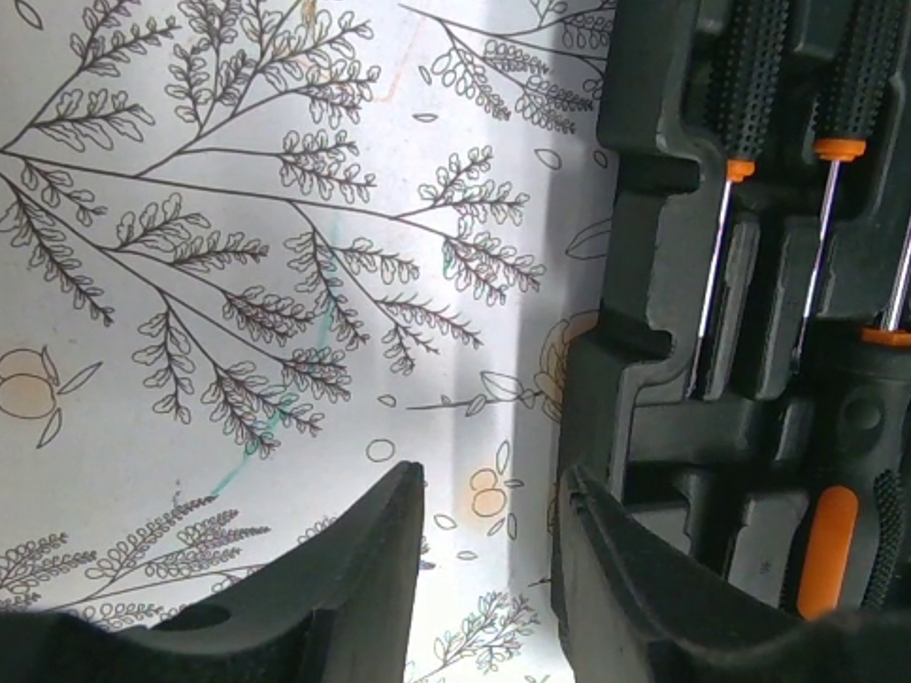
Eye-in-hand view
[request] Taking x to grow rightward, would the offset dx = x_object - x_centre for the stubby screwdriver at 742,87 be positive or negative?
[reply] positive
[request] Gripper yanks the stubby screwdriver at 742,87 sideways, camera view: which way does it go, left or right?
[reply] left
